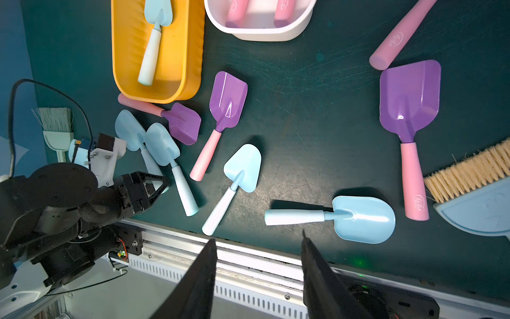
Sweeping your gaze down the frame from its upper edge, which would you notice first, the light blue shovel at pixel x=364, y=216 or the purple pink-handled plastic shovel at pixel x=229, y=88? the purple pink-handled plastic shovel
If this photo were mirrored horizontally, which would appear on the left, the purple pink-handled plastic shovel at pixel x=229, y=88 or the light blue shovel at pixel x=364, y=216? the light blue shovel
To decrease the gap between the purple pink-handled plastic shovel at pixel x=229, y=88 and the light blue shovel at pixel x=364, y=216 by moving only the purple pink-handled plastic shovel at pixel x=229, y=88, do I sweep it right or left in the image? right
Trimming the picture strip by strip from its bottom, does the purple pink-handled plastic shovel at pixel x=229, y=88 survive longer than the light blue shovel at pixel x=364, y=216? yes
